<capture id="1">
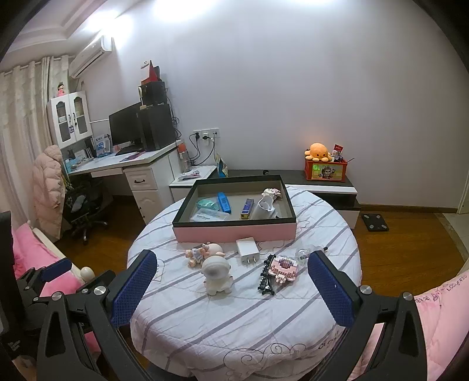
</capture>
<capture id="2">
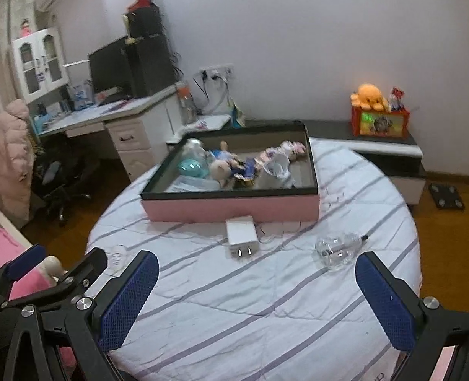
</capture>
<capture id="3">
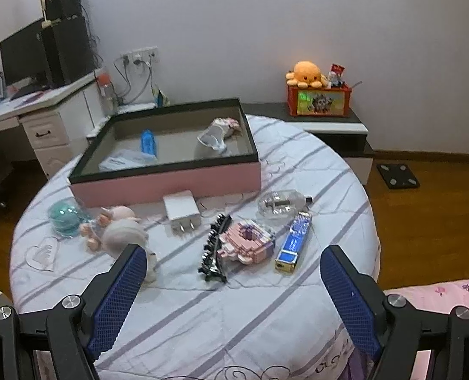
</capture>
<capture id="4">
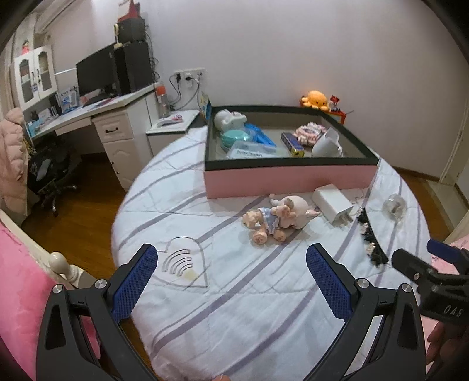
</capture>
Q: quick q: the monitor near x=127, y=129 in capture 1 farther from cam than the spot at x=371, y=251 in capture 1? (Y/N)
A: Y
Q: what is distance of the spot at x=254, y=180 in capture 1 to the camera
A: Around 0.58 m.
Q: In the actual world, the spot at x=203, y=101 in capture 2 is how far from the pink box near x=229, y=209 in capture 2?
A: I get 1.40 m.
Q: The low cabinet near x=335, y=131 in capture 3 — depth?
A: Its depth is about 1.17 m.
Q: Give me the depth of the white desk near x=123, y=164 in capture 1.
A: The camera is 1.24 m from the white desk near x=123, y=164 in capture 1.
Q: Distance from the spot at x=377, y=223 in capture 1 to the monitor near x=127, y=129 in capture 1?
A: They're about 2.58 m apart.
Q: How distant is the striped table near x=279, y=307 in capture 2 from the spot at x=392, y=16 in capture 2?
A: Straight line: 1.50 m.
